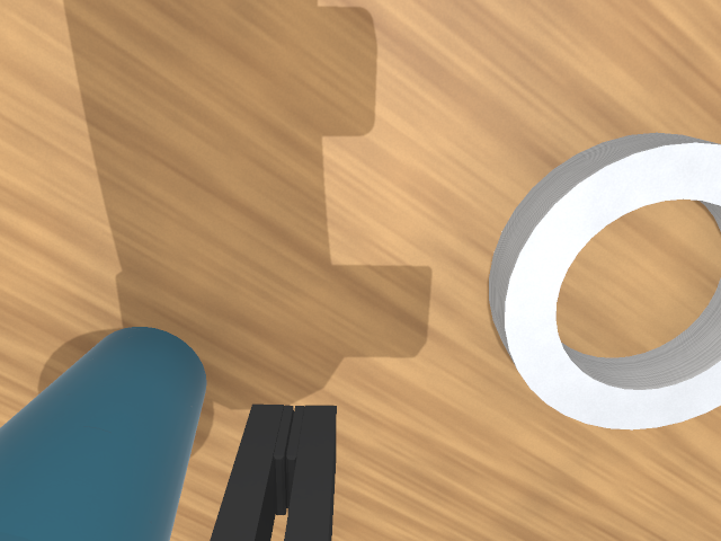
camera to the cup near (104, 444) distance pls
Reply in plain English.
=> The depth of the cup near (104, 444) is 0.15 m.
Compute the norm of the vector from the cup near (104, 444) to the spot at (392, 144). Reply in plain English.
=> The estimated distance from the spot at (392, 144) to the cup near (104, 444) is 0.13 m.
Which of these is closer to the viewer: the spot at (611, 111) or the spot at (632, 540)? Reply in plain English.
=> Between the spot at (611, 111) and the spot at (632, 540), the lens is nearest to the spot at (611, 111).
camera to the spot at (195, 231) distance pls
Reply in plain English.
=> The distance from the camera to the spot at (195, 231) is 0.21 m.
